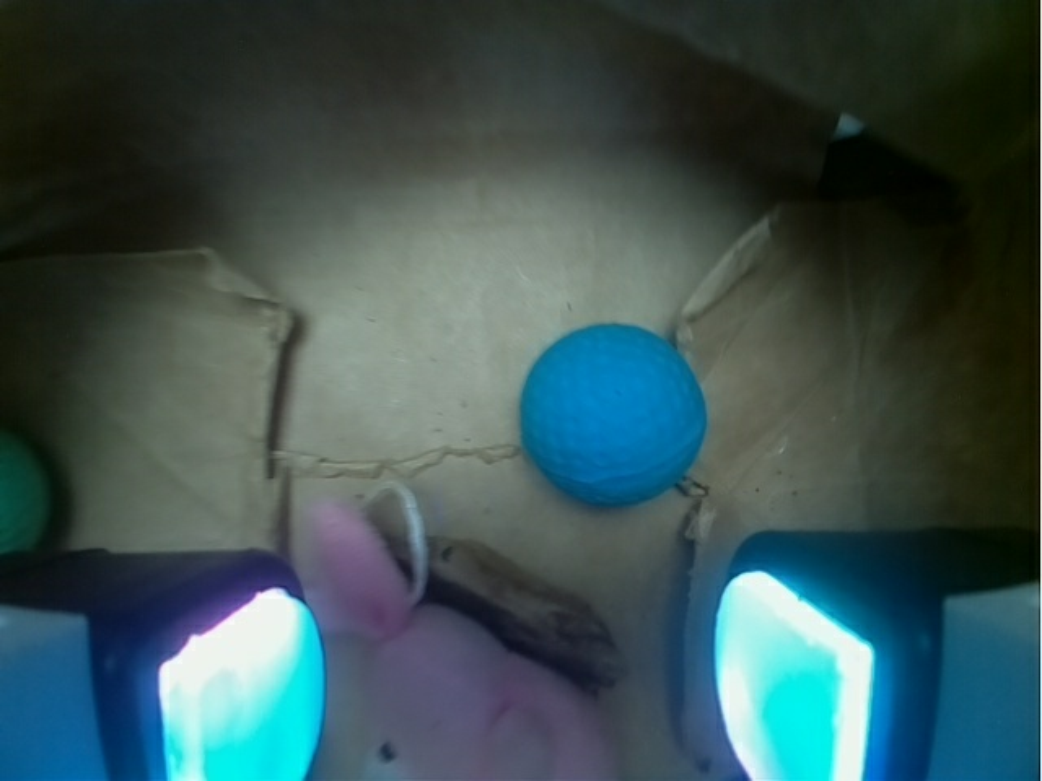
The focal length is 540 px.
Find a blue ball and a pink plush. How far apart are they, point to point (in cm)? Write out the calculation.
Blue ball: at (614, 412), depth ≈ 10.9 cm
Pink plush: at (474, 692), depth ≈ 10.5 cm
Offset in the image plane ≈ 6.2 cm
Depth offset = 10.9 − 10.5 = 0.4 cm
Straight-line distance = √(offset in the image plane² + depth offset²) = √(6.2² + 0.4²) = 6.2 cm
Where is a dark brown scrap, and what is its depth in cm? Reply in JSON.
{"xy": [521, 594], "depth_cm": 12.2}
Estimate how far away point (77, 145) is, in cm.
11.3
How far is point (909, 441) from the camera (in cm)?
13.3
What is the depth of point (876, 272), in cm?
12.9
